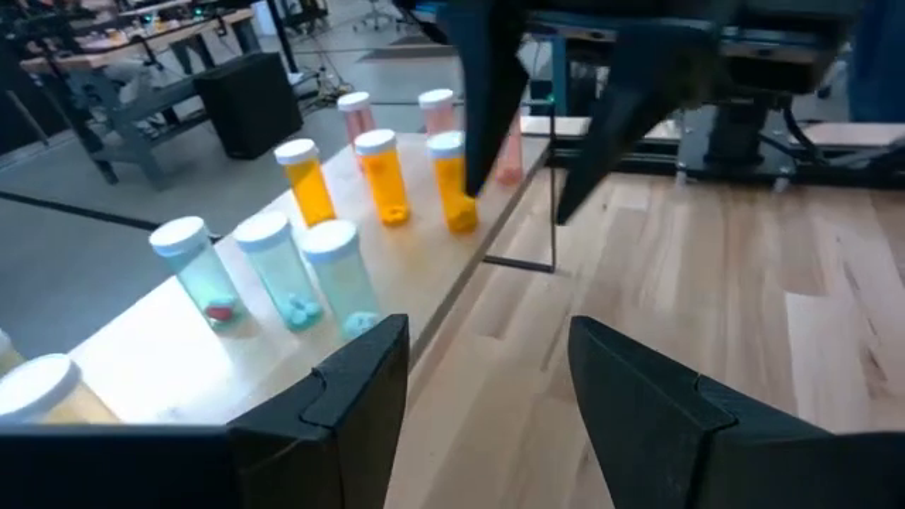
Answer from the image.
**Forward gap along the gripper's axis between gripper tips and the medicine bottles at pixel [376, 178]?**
20.7 cm

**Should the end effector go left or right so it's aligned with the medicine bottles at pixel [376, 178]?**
Left

